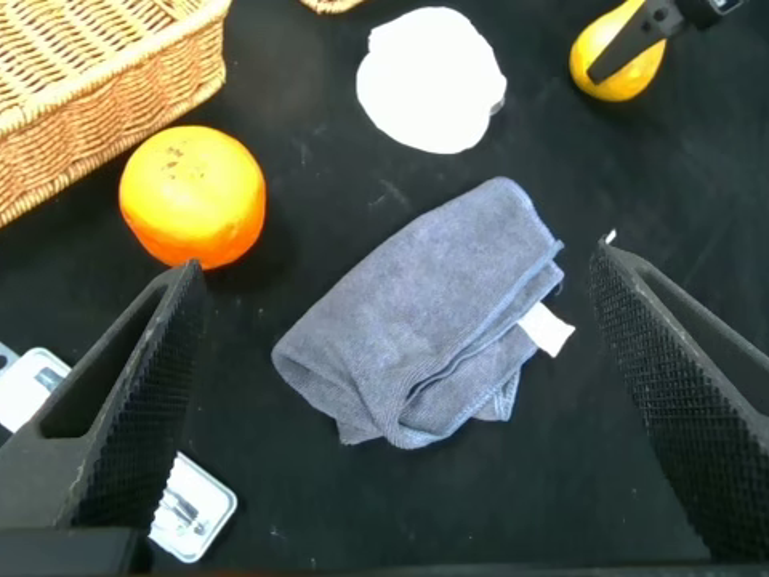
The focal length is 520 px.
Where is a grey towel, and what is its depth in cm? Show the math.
Pixel: (402, 353)
Edges: (373, 250), (512, 408)
Apparent size = sqrt((512 - 373)**2 + (408 - 250)**2) = 210 px
Real size ~ 12.0 cm
Distance = focal length * real size / apparent size = 520 * 12.0 / 210 = 29.7 cm
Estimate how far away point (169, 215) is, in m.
0.236
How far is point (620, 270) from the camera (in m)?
0.105
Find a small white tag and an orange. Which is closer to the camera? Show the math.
Small white tag: at (545, 327), depth ~ 30.9 cm
Orange: at (193, 183), depth ~ 23.5 cm
Comparison: 23.5 < 30.9
Closer to the camera: orange
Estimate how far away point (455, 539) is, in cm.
27.0
